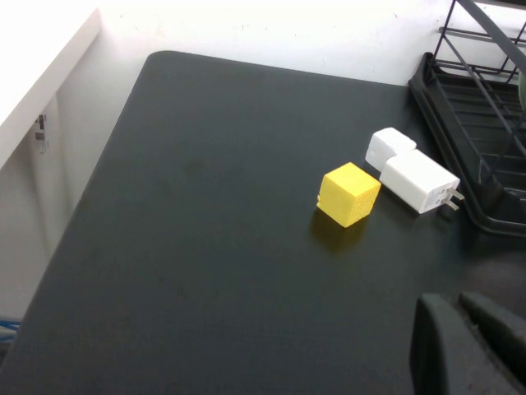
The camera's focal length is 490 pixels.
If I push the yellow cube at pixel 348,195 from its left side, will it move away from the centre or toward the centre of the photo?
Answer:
Away from the centre.
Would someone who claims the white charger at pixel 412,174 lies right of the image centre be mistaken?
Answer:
No.
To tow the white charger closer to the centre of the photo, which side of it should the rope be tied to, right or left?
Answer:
Left.
